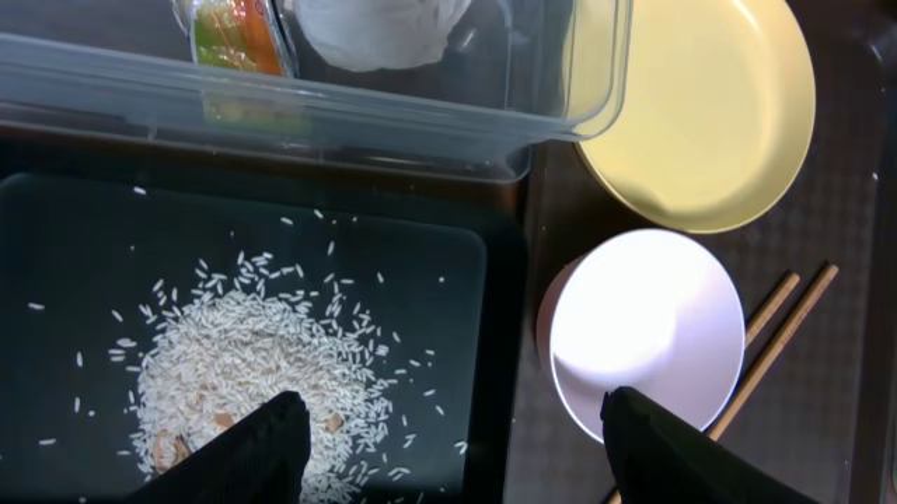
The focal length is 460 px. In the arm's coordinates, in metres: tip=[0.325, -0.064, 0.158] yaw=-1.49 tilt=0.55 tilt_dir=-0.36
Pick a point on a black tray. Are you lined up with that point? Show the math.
Black tray: pixel (76, 217)
Spot straight below the gripper: (375, 323)
Gap right in the picture ≈ -0.146 m
Gap up in the picture ≈ 0.055 m
Picture right, in the arm's axes = (cos(yaw), sin(yaw)) = (cos(-1.49), sin(-1.49)) = (0.081, -0.997)
Picture up, in the arm's axes = (-sin(yaw), cos(yaw)) = (0.997, 0.081)
Move = gap right × picture right + gap up × picture up = -0.146 × (0.081, -0.997) + 0.055 × (0.997, 0.081) = (0.043, 0.150) m
Target = tip + move = (0.325, -0.064) + (0.043, 0.150) = (0.368, 0.086) m
Length of the move = √(0.043² + 0.150²) = 0.156 m
Lined up (within 0.02 m)? 0.156 ≥ 0.02, so no
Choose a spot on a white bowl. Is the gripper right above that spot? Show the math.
White bowl: pixel (646, 317)
Spot straight below the gripper: (375, 323)
Gap right in the picture ≈ 0.169 m
Gap up in the picture ≈ 0.001 m
Picture right, in the arm's axes = (cos(yaw), sin(yaw)) = (cos(-1.49), sin(-1.49)) = (0.081, -0.997)
Picture up, in the arm's axes = (-sin(yaw), cos(yaw)) = (0.997, 0.081)
Move = gap right × picture right + gap up × picture up = 0.169 × (0.081, -0.997) + 0.001 × (0.997, 0.081) = (0.015, -0.168) m
Target = tip + move = (0.325, -0.064) + (0.015, -0.168) = (0.340, -0.232) m
Length of the move = √(0.015² + (-0.168)²) = 0.169 m
Lined up (within 0.02 m)? 0.169 ≥ 0.02, so no
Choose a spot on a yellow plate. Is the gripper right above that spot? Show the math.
Yellow plate: pixel (695, 158)
Spot straight below the gripper: (375, 323)
Gap right in the picture ≈ 0.210 m
Gap up in the picture ≈ 0.105 m
Picture right, in the arm's axes = (cos(yaw), sin(yaw)) = (cos(-1.49), sin(-1.49)) = (0.081, -0.997)
Picture up, in the arm's axes = (-sin(yaw), cos(yaw)) = (0.997, 0.081)
Move = gap right × picture right + gap up × picture up = 0.210 × (0.081, -0.997) + 0.105 × (0.997, 0.081) = (0.122, -0.201) m
Target = tip + move = (0.325, -0.064) + (0.122, -0.201) = (0.447, -0.265) m
Length of the move = √(0.122² + (-0.201)²) = 0.235 m
Lined up (within 0.02 m)? 0.235 ≥ 0.02, so no
